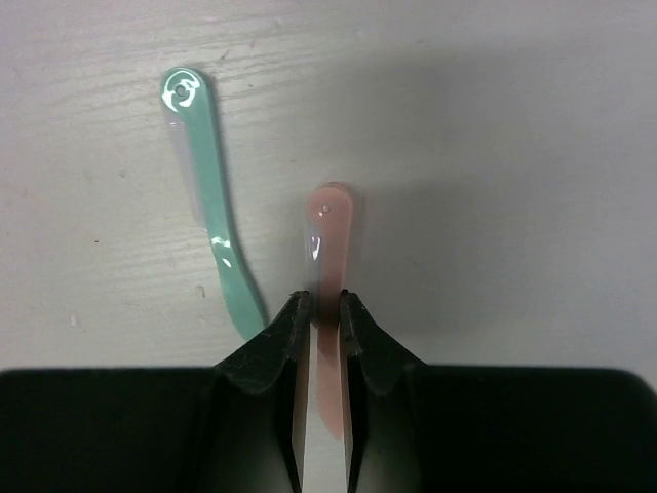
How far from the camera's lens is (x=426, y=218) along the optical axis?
0.145 meters

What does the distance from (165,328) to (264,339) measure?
0.079 meters

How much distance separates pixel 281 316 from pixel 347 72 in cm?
7.9

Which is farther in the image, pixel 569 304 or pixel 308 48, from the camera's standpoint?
pixel 569 304

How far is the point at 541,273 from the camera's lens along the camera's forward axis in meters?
0.153

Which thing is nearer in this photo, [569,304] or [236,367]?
[236,367]

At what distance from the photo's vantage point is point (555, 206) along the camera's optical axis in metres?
0.144

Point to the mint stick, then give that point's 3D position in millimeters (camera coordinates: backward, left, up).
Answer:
[205,175], at (-139, 41, 24)

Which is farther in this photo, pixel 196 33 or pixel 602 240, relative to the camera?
pixel 602 240

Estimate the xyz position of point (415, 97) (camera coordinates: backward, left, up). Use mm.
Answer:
(-131, -30, 48)

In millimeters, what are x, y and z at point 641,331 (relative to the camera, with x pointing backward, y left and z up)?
(-161, -127, -35)

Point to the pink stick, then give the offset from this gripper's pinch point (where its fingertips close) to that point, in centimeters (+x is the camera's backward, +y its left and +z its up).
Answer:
(331,225), offset (0.9, -0.2, 2.8)

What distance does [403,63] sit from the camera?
0.420 feet

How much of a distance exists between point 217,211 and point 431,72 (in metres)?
0.086

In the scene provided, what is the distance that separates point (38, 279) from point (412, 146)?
0.147 m

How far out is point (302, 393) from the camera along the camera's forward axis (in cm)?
10.7

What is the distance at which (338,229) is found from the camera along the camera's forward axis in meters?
0.141

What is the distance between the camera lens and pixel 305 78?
0.129 m

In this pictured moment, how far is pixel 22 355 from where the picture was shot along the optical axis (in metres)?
0.163
